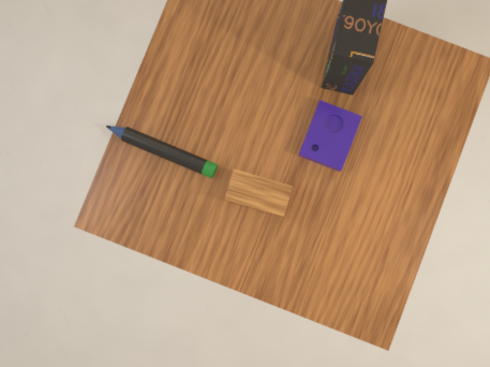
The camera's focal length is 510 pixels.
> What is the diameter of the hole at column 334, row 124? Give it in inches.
1 in
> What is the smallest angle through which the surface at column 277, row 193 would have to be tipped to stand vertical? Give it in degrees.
90°
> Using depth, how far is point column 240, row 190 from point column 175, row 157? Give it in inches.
3 in
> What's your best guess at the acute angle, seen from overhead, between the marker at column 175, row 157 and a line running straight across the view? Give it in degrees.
23°
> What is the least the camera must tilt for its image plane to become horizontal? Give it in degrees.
6°
